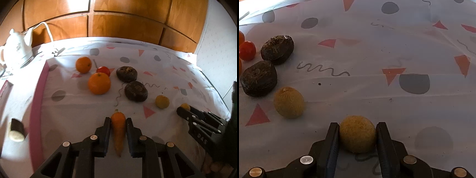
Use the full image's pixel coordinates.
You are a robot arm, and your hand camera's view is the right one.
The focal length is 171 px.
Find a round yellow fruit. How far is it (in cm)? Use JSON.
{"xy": [357, 133], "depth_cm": 10.6}
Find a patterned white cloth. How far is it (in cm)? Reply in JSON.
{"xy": [416, 44], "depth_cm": 20.6}
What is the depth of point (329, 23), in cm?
25.8
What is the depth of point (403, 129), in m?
0.122
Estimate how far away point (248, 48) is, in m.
0.199
